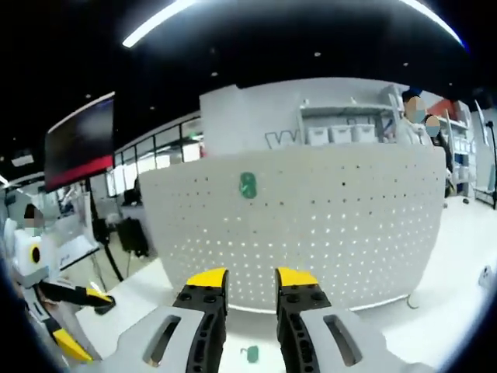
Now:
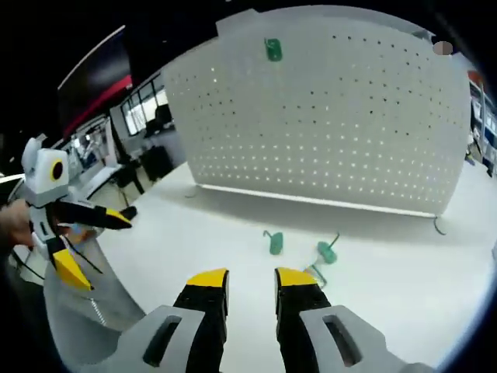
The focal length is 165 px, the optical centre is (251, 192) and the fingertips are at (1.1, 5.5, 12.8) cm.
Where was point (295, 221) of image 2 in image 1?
[269, 334]
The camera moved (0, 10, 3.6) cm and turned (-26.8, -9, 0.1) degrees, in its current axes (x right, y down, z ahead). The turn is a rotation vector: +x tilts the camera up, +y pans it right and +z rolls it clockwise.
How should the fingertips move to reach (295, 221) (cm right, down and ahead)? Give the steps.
Same point in image 1: (269, 334)
Lens distortion: too large to triangulate
Estimated depth ≈ 31.7 cm
Right of the camera ≈ 8.7 cm
Down from the camera ≈ 5.7 cm
From the fingertips = (right, down, depth) - fingertips = (8.7, 5.7, 31.7) - (1.1, 5.5, 12.8) = (7.6, 0.2, 18.9) cm
Would closing now pinch that exact spot? no
